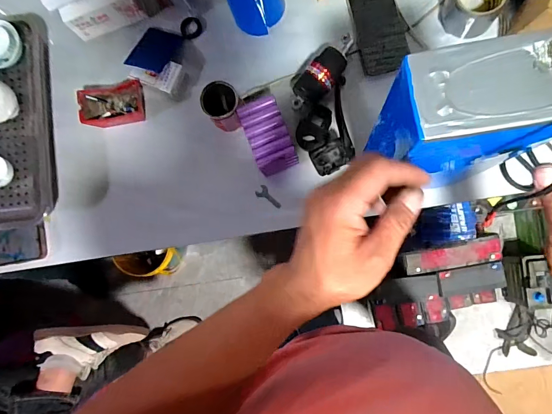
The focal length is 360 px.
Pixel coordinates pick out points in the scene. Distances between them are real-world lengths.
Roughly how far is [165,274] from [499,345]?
126.1cm

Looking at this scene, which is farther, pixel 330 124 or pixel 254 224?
pixel 254 224

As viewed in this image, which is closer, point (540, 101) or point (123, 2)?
point (540, 101)

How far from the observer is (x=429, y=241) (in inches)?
31.52

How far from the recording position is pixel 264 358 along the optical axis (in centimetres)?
30.8

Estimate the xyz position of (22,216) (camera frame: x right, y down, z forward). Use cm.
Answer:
(-45.5, 1.9, 67.2)

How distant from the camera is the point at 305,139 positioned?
63.9 cm

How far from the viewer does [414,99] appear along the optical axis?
0.27 meters

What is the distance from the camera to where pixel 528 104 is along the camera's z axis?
0.26 metres

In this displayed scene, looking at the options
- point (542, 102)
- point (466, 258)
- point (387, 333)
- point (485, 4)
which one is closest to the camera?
point (542, 102)

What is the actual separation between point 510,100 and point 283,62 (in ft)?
1.74

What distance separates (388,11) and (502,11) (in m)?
0.19

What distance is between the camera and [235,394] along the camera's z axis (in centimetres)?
30.1

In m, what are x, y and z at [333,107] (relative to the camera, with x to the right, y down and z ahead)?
(0.102, -0.173, 0.631)

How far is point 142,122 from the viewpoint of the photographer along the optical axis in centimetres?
69.4

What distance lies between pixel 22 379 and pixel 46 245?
0.48 metres

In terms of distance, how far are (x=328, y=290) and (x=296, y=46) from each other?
58.0cm

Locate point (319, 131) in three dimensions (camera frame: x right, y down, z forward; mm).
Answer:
(78, -132, 635)

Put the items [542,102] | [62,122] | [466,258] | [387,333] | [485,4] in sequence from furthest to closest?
[466,258] → [62,122] → [485,4] → [387,333] → [542,102]

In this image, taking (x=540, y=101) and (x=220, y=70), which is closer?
(x=540, y=101)

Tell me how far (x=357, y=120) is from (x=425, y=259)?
0.52 metres

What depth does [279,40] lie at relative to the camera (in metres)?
0.71

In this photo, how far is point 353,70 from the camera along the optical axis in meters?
0.65
